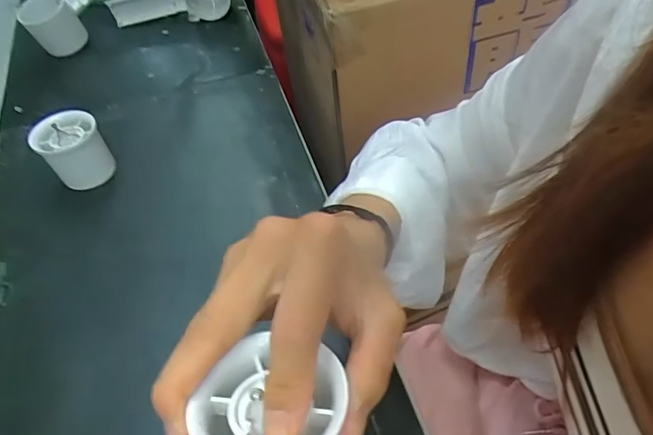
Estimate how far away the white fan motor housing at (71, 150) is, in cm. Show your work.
Edges: (54, 113), (91, 189)
Physical size ≈ 8.0 cm
Apparent size = √((91 − 54)² + (189 − 113)²) = 85 px
Focal length ≈ 470 px
Depth = focal length × physical size / apparent size = 470 × 8.0 / 85 = 44.2 cm
